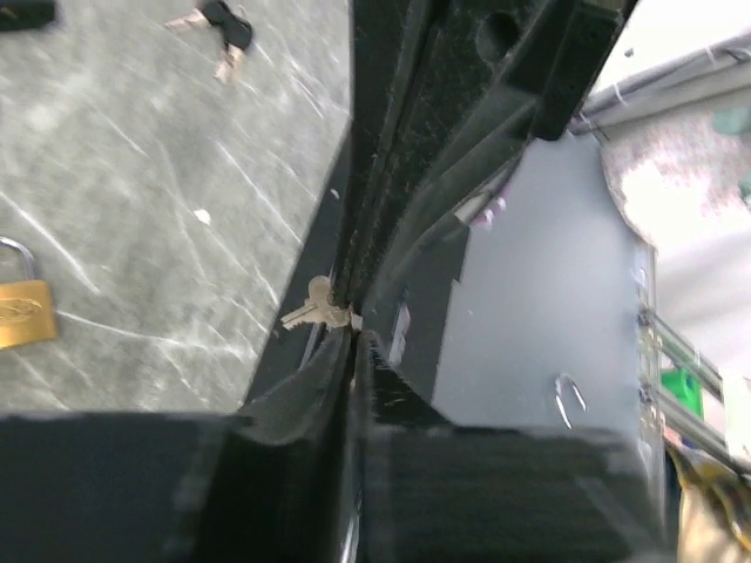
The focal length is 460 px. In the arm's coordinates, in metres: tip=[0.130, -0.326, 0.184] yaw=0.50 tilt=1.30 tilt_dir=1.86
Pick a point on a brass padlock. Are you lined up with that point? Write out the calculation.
Brass padlock: pixel (27, 310)
Spot straight below the gripper: (193, 387)
Gap right in the picture: about -0.091 m
Gap up in the picture: about 0.028 m
Picture right, in the arm's axes = (cos(yaw), sin(yaw)) = (cos(0.50), sin(0.50)) = (0.878, 0.479)
Picture up, in the arm's axes = (-sin(yaw), cos(yaw)) = (-0.479, 0.878)
Move = gap right * picture right + gap up * picture up = -0.091 * (0.878, 0.479) + 0.028 * (-0.479, 0.878) = (-0.093, -0.019) m
Goal = tip + move = (0.130, -0.326) + (-0.093, -0.019) = (0.037, -0.345) m
Distance to move = sqrt((-0.093)^2 + (-0.019)^2) = 0.095 m
Lined up (within 0.02 m)? 0.095 >= 0.02, so no
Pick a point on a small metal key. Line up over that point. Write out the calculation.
Small metal key: pixel (317, 311)
Spot straight below the gripper: (193, 387)
Gap right in the picture: about -0.016 m (measured in the arm's xy plane; from this camera angle, the point appears right of the landing spot)
Gap up in the picture: about 0.006 m
Picture right, in the arm's axes = (cos(yaw), sin(yaw)) = (cos(0.50), sin(0.50)) = (0.878, 0.479)
Picture up, in the arm's axes = (-sin(yaw), cos(yaw)) = (-0.479, 0.878)
Move = gap right * picture right + gap up * picture up = -0.016 * (0.878, 0.479) + 0.006 * (-0.479, 0.878) = (-0.017, -0.002) m
Goal = tip + move = (0.130, -0.326) + (-0.017, -0.002) = (0.113, -0.328) m
Distance to move = sqrt((-0.017)^2 + (-0.002)^2) = 0.017 m
Lined up to begin with (within 0.02 m)? 0.017 < 0.02, so yes
